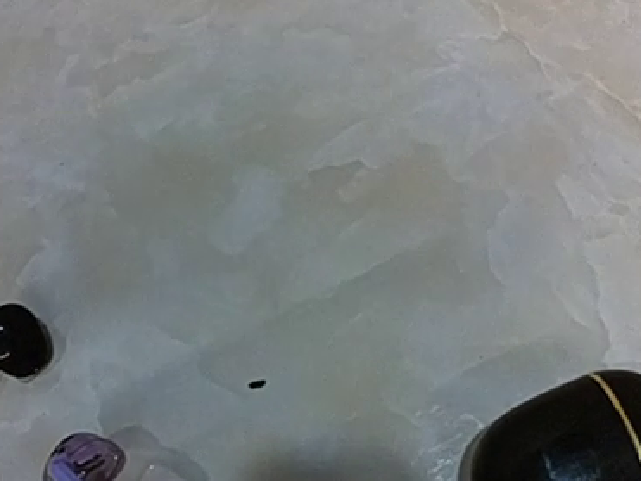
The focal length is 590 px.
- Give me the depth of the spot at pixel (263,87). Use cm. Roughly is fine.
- It's 17 centimetres away.
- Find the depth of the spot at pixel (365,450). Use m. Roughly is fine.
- Looks like 0.12 metres.
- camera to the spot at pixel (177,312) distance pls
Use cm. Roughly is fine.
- Around 14 centimetres.
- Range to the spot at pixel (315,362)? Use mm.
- About 127 millimetres.
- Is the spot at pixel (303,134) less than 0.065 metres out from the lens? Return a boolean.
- False
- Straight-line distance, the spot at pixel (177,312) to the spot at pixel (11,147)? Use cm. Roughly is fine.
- Close to 9 centimetres.
